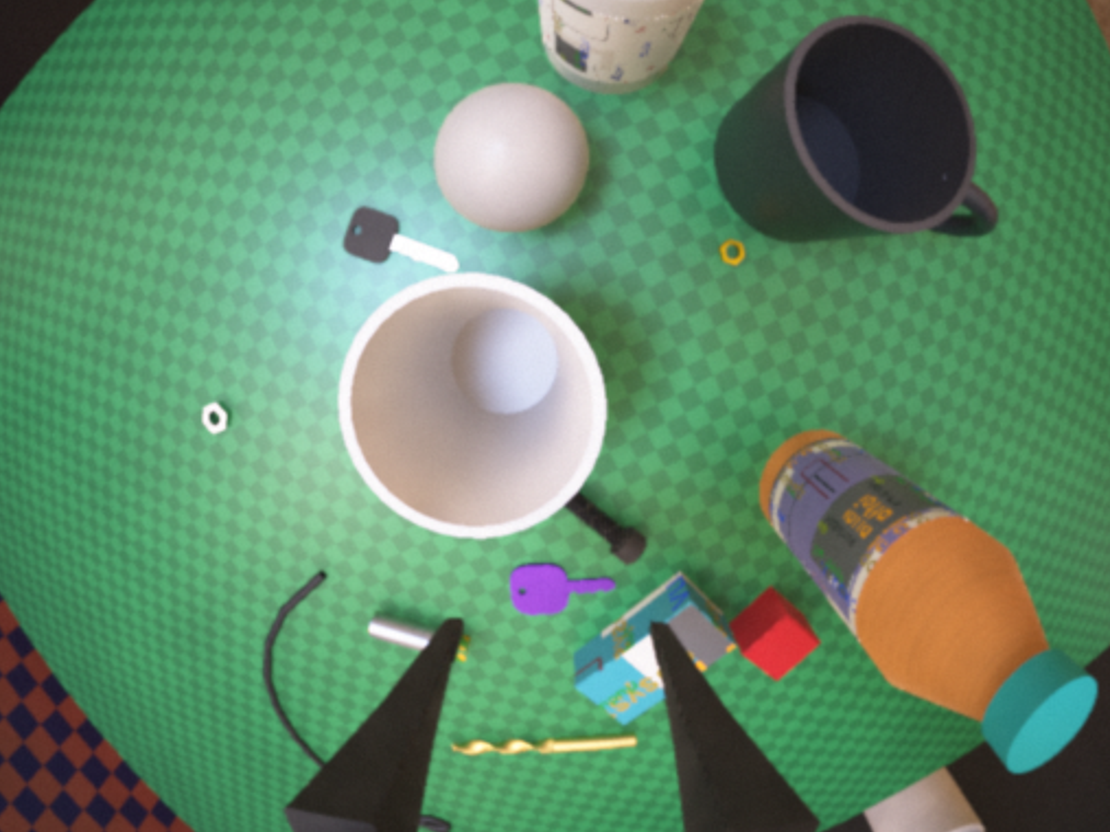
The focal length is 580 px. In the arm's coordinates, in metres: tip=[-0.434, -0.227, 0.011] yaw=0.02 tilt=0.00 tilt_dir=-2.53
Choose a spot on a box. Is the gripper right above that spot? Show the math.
Box: at (629, 655)
Spot straight below the gripper: (559, 504)
Error right in the picture ≈ 0.033 m
Error up in the picture ≈ -0.064 m
Picture right, in the arm's axes = (cos(yaw), sin(yaw)) = (cos(0.02), sin(0.02)) = (1.000, 0.020)
Picture up, in the arm's axes = (-sin(yaw), cos(yaw)) = (-0.020, 1.000)
Move = error right · picture right + error up · picture up = 0.033 · (1.000, 0.020) + (-0.064) · (-0.020, 1.000) = (0.034, -0.063) m
Target = tip + move = (-0.434, -0.227) + (0.034, -0.063) = (-0.400, -0.290) m
Distance to move = √(0.034² + (-0.063)²) = 0.072 m
Lined up (within 0.02 m)? 0.072 ≥ 0.02, so no
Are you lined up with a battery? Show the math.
Battery: at (408, 633)
Spot straight below the gripper: (559, 504)
Error right in the picture ≈ -0.073 m
Error up in the picture ≈ -0.067 m
Picture right, in the arm's axes = (cos(yaw), sin(yaw)) = (cos(0.02), sin(0.02)) = (1.000, 0.020)
Picture up, in the arm's axes = (-sin(yaw), cos(yaw)) = (-0.020, 1.000)
Move = error right · picture right + error up · picture up = -0.073 · (1.000, 0.020) + (-0.067) · (-0.020, 1.000) = (-0.072, -0.068) m
Target = tip + move = (-0.434, -0.227) + (-0.072, -0.068) = (-0.506, -0.295) m
Distance to move = √((-0.072)² + (-0.068)²) = 0.099 m
Lined up (within 0.02 m)? 0.099 ≥ 0.02, so no
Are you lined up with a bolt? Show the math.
Bolt: at (609, 528)
Spot straight below the gripper: (559, 504)
Error right in the picture ≈ 0.022 m
Error up in the picture ≈ -0.006 m
Picture right, in the arm's axes = (cos(yaw), sin(yaw)) = (cos(0.02), sin(0.02)) = (1.000, 0.020)
Picture up, in the arm's axes = (-sin(yaw), cos(yaw)) = (-0.020, 1.000)
Move = error right · picture right + error up · picture up = 0.022 · (1.000, 0.020) + (-0.006) · (-0.020, 1.000) = (0.022, -0.006) m
Target = tip + move = (-0.434, -0.227) + (0.022, -0.006) = (-0.412, -0.233) m
Distance to move = √(0.022² + (-0.006)²) = 0.023 m
Lined up (within 0.02 m)? 0.023 ≥ 0.02, so no
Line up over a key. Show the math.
Key: at (548, 587)
Spot straight below the gripper: (559, 504)
Error right in the picture ≈ -0.005 m
Error up in the picture ≈ -0.043 m
Picture right, in the arm's axes = (cos(yaw), sin(yaw)) = (cos(0.02), sin(0.02)) = (1.000, 0.020)
Picture up, in the arm's axes = (-sin(yaw), cos(yaw)) = (-0.020, 1.000)
Move = error right · picture right + error up · picture up = -0.005 · (1.000, 0.020) + (-0.043) · (-0.020, 1.000) = (-0.004, -0.043) m
Target = tip + move = (-0.434, -0.227) + (-0.004, -0.043) = (-0.438, -0.270) m
Distance to move = √((-0.004)² + (-0.043)²) = 0.043 m
Already lined up (within 0.02 m)? 0.043 ≥ 0.02, so no
